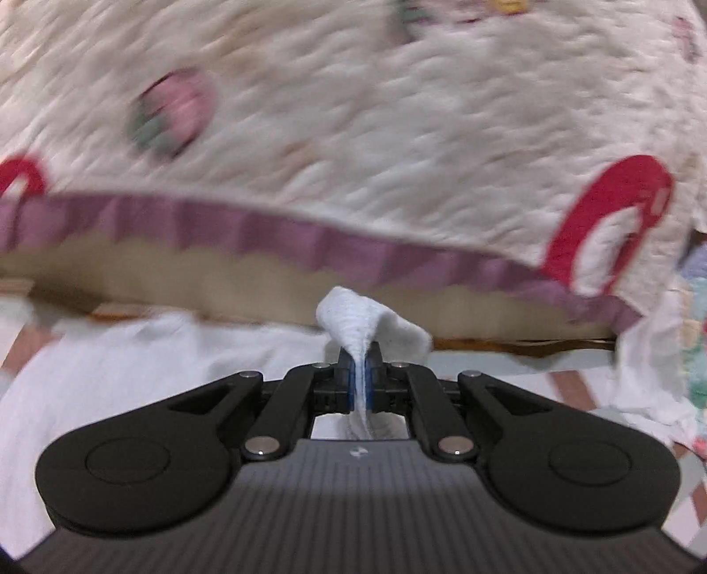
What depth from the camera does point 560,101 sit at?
0.19 meters

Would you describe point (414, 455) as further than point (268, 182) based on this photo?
No

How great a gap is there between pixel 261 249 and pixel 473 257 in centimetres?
17.4

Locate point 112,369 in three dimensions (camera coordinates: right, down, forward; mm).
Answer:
(-241, 94, 248)

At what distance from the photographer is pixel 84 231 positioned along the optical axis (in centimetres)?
22.0

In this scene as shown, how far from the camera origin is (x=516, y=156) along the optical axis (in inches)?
8.66

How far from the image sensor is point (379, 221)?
245 mm

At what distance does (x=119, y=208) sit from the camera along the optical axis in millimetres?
218

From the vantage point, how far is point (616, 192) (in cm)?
22.5

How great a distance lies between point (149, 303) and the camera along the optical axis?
28.4 centimetres

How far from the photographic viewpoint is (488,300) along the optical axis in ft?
0.98

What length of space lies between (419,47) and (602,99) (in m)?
0.16

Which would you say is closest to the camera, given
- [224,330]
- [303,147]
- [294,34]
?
[294,34]

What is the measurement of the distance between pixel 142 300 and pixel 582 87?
17.35 inches

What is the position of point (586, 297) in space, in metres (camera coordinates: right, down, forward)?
(0.216, 0.022, 0.258)

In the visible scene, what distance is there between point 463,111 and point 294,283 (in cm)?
18.9

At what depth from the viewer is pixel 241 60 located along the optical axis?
0.563 ft

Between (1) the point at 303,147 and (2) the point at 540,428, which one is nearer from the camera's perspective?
(2) the point at 540,428

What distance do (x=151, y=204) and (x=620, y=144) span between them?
0.40 metres

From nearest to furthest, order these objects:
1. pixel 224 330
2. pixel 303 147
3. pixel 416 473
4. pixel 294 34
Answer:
1. pixel 416 473
2. pixel 294 34
3. pixel 303 147
4. pixel 224 330

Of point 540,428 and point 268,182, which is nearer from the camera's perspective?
point 540,428

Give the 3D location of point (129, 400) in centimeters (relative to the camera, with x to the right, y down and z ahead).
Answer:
(-20.7, 11.4, 23.1)

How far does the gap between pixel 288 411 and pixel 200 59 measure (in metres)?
0.22
